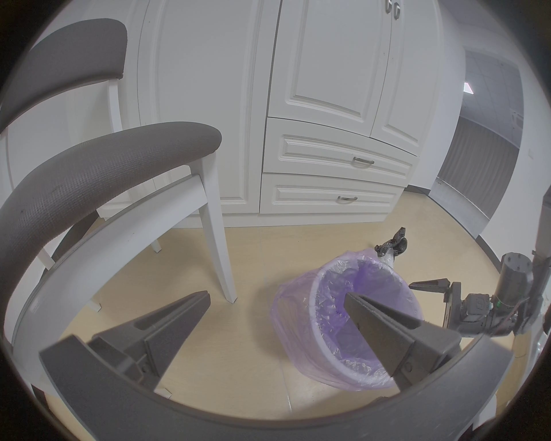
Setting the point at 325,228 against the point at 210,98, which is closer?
the point at 210,98

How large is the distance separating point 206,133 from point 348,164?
55.9cm

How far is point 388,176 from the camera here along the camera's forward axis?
1.944 ft

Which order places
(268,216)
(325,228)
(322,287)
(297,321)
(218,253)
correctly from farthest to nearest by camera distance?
1. (325,228)
2. (268,216)
3. (218,253)
4. (322,287)
5. (297,321)

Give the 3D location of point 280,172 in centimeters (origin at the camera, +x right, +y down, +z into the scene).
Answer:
(1.6, -17.3, 51.7)

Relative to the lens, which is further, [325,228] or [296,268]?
[325,228]

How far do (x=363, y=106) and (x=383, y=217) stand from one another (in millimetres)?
677

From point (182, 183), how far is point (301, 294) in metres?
0.230

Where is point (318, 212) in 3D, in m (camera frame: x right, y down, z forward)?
(0.200, -0.041, 0.673)

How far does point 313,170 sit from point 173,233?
2.100 feet

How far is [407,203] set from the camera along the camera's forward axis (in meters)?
1.179

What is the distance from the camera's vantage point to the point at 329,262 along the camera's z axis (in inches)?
10.28

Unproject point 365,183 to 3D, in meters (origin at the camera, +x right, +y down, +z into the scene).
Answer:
(0.409, -0.174, 0.606)

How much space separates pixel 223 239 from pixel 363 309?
0.753 ft

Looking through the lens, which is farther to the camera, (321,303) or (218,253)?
(218,253)

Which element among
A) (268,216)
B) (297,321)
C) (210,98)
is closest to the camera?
(297,321)

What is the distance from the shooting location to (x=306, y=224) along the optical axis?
0.720 meters

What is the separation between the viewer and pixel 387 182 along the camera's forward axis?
2.020 ft

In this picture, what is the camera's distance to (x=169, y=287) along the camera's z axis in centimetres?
39.8

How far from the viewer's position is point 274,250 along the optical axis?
1.921ft

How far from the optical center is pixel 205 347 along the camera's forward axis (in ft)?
0.951

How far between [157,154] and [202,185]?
85 mm

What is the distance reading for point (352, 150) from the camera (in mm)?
493
